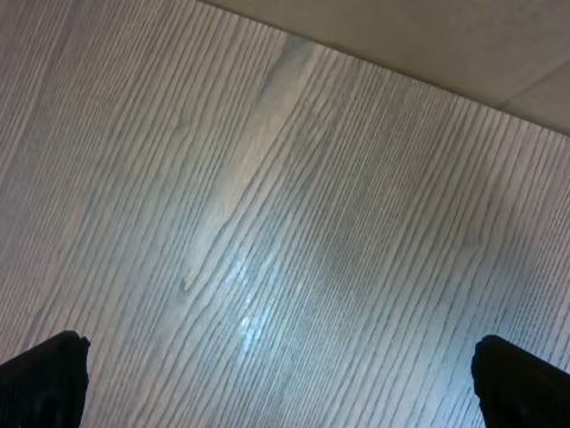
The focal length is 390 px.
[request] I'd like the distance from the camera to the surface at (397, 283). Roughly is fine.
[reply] It's 13 in away.
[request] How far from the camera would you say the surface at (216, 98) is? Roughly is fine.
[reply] Approximately 14 in.
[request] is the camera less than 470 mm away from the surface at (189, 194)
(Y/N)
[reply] Y
